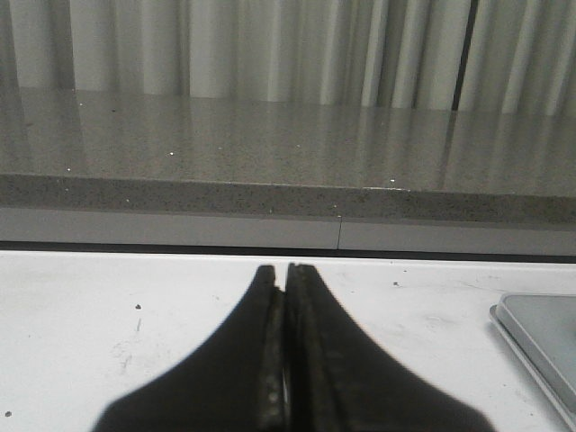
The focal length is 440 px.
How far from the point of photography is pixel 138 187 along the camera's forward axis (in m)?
0.513

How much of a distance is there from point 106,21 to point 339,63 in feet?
1.703

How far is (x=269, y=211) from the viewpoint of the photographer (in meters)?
0.534

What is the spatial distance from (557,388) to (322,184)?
0.977ft

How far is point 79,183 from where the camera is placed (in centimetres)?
50.7

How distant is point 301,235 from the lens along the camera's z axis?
557 mm

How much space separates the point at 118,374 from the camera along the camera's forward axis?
0.355m

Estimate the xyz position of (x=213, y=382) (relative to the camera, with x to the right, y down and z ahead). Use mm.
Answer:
(-11, 26, 62)

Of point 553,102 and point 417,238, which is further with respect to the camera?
point 553,102

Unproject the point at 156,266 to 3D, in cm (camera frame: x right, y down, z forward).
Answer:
(-15.4, 8.2, 51.4)

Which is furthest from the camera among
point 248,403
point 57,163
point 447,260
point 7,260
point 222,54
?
point 222,54

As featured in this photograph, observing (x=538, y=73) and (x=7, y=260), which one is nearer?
(x=7, y=260)

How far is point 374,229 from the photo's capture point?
557 millimetres

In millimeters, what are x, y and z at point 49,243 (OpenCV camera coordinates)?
(-292, 58, 543)

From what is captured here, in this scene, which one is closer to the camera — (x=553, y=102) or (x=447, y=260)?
(x=447, y=260)

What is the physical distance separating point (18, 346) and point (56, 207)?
18.6 cm

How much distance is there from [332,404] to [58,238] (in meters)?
0.558

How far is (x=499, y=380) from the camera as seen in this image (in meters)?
0.376

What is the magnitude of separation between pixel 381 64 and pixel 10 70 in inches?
32.84

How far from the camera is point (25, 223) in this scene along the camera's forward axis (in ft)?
1.729

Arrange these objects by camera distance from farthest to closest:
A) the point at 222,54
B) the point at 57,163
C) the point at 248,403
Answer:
the point at 222,54 → the point at 57,163 → the point at 248,403

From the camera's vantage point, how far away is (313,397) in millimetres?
64

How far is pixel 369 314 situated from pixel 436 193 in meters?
0.176
